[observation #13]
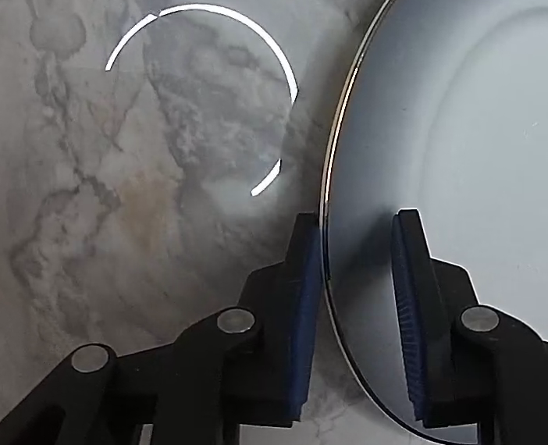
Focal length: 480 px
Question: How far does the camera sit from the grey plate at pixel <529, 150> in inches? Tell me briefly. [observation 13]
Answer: That's 5.5 in.

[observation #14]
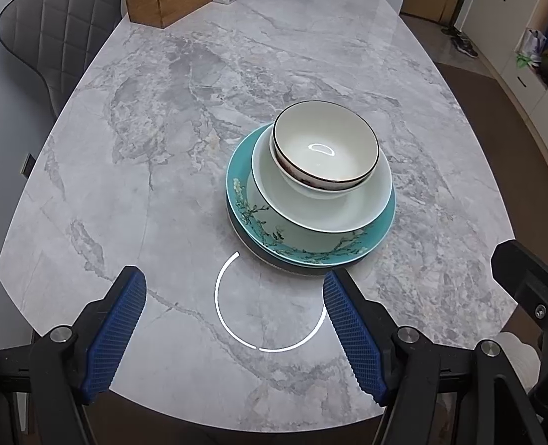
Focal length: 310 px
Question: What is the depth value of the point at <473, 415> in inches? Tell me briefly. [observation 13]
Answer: Around 2.7 in.

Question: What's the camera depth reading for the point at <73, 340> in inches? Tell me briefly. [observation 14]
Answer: Its depth is about 3.0 in.

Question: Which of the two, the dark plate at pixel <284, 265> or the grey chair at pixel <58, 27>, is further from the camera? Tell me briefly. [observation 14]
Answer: The grey chair, by depth.

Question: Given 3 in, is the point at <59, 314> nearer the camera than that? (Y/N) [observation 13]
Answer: N

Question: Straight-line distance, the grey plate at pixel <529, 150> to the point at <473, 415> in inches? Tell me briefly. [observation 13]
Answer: Somewhere around 4.0 in.

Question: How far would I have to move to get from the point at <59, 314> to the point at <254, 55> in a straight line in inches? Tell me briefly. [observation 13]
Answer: Around 3.5 in, point to point.

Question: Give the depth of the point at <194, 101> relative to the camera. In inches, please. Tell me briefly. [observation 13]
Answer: I'd say 4.7 in.

